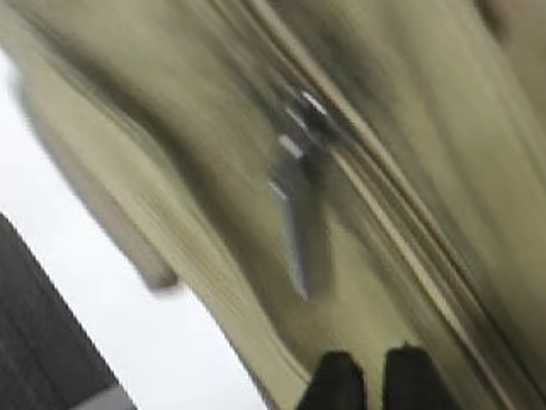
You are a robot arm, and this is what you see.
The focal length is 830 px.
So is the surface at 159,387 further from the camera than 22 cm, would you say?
yep
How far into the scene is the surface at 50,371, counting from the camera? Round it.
roughly 142 cm
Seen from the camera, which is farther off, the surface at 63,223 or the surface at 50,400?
the surface at 50,400
